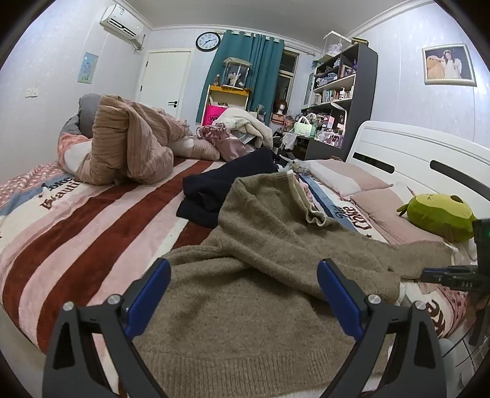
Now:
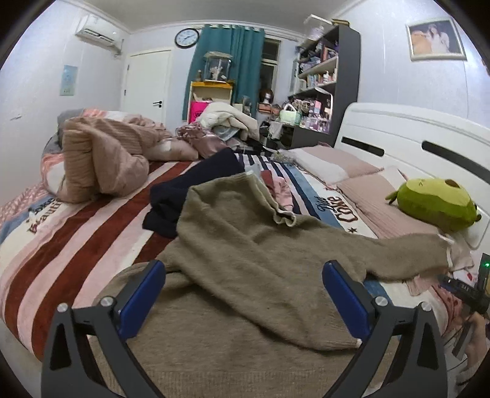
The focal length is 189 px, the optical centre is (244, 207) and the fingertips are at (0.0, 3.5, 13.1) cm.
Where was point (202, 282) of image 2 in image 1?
[256, 267]
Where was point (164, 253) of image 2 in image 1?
[213, 238]
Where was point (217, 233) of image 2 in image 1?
[262, 224]
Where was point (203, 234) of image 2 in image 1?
[248, 224]
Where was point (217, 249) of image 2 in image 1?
[264, 238]
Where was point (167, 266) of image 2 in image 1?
[217, 251]
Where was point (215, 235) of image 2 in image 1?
[259, 226]
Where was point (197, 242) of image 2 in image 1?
[246, 230]
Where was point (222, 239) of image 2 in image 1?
[267, 229]
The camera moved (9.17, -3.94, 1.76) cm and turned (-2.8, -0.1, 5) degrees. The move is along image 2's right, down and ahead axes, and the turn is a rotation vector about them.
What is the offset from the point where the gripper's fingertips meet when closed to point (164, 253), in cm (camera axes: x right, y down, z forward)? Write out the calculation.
In image 1: (213, 238)
Lens distortion: too large to triangulate
Depth by eye: about 31.2 cm
Right of the camera: about -14.5 cm
Down from the camera: about 8.3 cm
Offset = (right, down, depth) - fingertips = (-14.5, 8.3, 31.2) - (0.0, 3.5, 13.1) = (-14.5, 4.8, 18.1) cm
Between the fingers? no
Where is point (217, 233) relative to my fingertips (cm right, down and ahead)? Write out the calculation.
In image 1: (262, 224)
Lens distortion: small
Corrected for the turn = (262, 224) rotated by (2.8, 0.1, -5) degrees = (263, 213)
Shift in x = 263 - 217 = 46 px
Pixels from centre = 263 - 244 = 19 px
Depth = (focal length * move right - pixels from centre * move ahead) / shift = (189 * 9.17 - 19 * 1.76) / 46 = (1733.13 - 33.44) / 46 = 1699.69 / 46 = 36.9 cm
Right of the camera = (x - centre x) * depth / focal length = (217 - 244) * 36.9 / 189 = -5.3 cm
Down from the camera = (y - centre y) * depth / focal length = (233 - 207) * 36.9 / 189 = 5.1 cm
Offset = (right, down, depth) - fingertips = (-5.3, 5.1, 36.9) - (0.0, 3.5, 13.1) = (-5.3, 1.6, 23.8) cm
Between the fingers? no
